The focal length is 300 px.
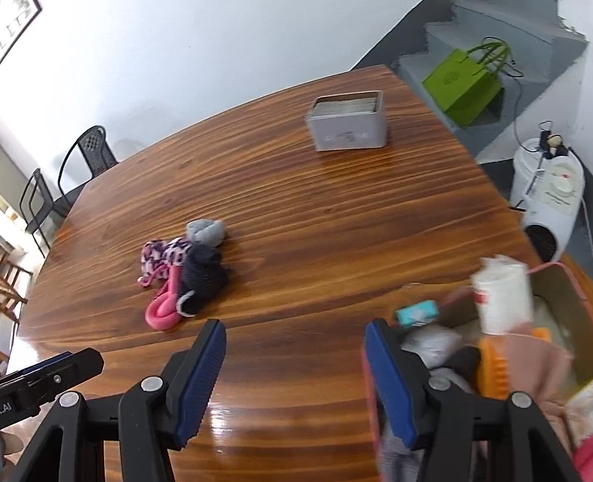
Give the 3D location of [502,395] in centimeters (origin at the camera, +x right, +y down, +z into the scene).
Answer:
(12.6, 9.3, 13.2)

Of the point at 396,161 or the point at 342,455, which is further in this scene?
the point at 396,161

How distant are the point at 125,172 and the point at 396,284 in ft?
2.43

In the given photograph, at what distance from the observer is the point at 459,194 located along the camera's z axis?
309 mm

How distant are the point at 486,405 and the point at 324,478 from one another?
0.18m

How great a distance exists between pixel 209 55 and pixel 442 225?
1857mm

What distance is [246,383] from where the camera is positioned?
0.25 meters

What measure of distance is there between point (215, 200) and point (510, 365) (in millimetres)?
434

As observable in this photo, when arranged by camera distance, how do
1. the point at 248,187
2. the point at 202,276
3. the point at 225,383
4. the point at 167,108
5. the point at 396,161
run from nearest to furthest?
the point at 225,383, the point at 202,276, the point at 396,161, the point at 248,187, the point at 167,108

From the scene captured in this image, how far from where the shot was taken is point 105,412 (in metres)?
0.06

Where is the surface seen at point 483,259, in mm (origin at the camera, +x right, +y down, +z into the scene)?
(183, 18, 251)

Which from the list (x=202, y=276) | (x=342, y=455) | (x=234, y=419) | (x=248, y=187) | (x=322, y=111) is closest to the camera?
(x=342, y=455)

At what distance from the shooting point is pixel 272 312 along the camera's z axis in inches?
11.62

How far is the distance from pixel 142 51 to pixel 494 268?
7.130 feet

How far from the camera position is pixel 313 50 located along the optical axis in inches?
60.68

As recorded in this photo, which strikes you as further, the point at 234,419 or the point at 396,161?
the point at 396,161

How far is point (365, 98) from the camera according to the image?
0.40 m

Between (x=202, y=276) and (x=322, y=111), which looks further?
(x=322, y=111)

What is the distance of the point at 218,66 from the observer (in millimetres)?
1627

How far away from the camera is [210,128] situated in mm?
658

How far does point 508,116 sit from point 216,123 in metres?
1.03

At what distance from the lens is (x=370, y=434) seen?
0.19 meters

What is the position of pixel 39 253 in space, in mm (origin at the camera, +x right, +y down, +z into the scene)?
(-2756, 109, 2316)
